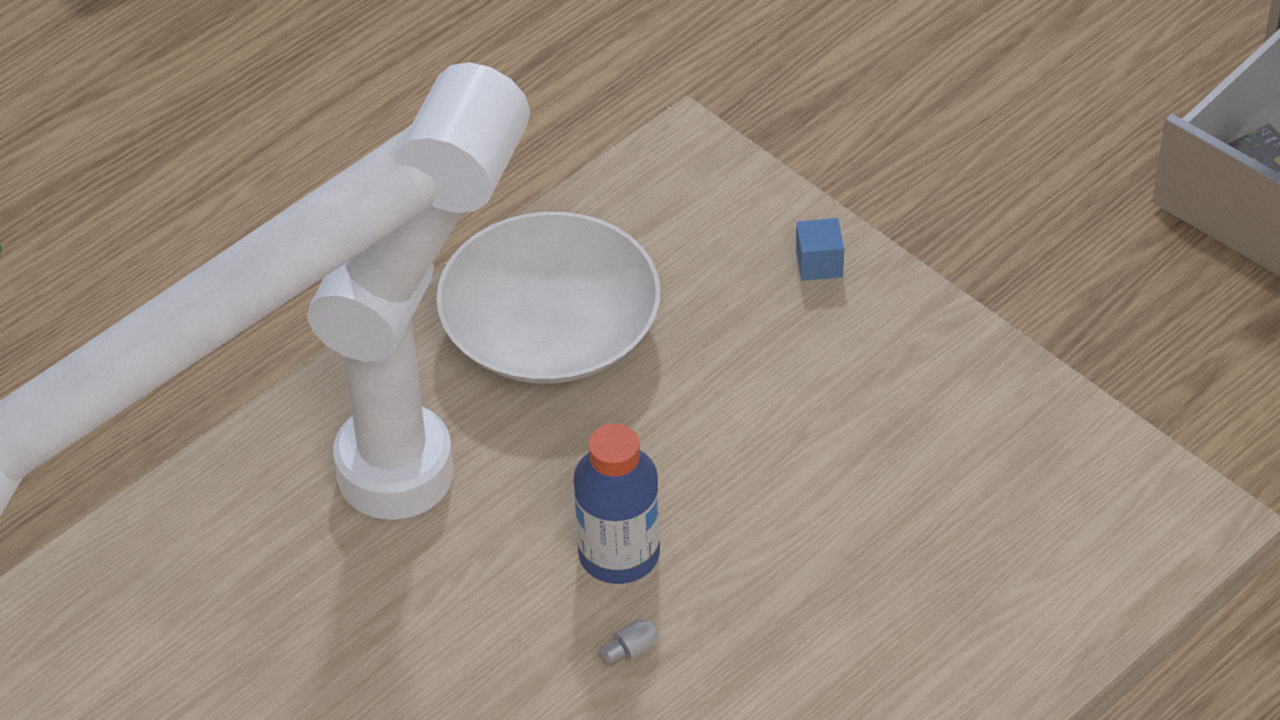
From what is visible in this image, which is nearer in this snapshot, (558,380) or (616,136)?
(558,380)

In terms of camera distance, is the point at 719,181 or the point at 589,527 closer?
the point at 589,527

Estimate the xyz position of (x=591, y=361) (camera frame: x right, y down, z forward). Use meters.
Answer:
(-0.032, 0.001, 1.994)

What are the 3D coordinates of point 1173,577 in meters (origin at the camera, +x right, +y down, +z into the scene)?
(0.328, 0.134, 1.879)

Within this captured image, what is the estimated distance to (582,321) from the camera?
2020 millimetres

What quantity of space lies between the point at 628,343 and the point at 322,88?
150.6cm

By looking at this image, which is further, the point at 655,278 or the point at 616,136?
the point at 616,136

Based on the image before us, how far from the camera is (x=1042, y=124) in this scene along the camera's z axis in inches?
132.23

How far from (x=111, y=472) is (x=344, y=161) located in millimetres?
477

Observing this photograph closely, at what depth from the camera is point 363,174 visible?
167.2 centimetres

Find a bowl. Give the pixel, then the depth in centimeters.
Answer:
[548, 296], 203.5 centimeters

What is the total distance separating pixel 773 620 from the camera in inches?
73.41

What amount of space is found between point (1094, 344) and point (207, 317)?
1621 mm

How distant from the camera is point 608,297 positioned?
2.029 m

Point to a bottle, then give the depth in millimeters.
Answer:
(617, 507), 1828 millimeters

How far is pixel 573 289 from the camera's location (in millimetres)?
2038

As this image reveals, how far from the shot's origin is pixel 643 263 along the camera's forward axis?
201.4cm

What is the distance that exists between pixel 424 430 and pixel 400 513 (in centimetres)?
5.4

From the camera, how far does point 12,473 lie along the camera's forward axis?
173.1 centimetres
